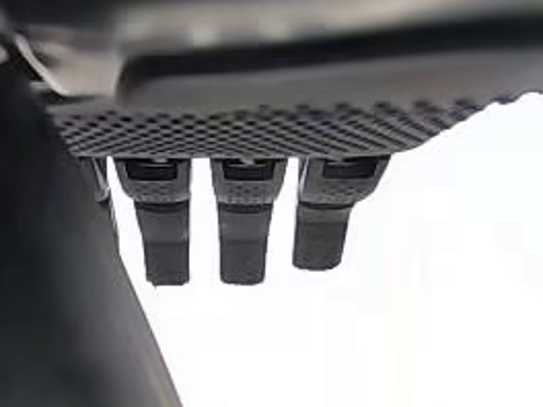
**Question:** How far away from the viewer does the point at (321, 216) sit? Answer in cm.
**Answer:** 15.0

**Question:** is the point at (348, 81) nearer to camera compared to the point at (122, 149)
Reply YES or NO.
**Answer:** YES

**Question:** How far from the camera would you say the point at (455, 122) is? Answer in cm.
**Answer:** 7.7

**Question:** What's the distance between the point at (87, 9) and the point at (315, 389)? Answer in cm.
**Answer:** 69.6

**Question:** Let me know the depth of the point at (315, 389). Answer in cm.
**Answer:** 70.5

**Question:** how far away is the point at (87, 9) from the camera in this shot
Answer in cm.
**Answer:** 5.1

**Question:** How far is the point at (122, 366) from me, looking through this camera? Answer in cm.
**Answer:** 5.8

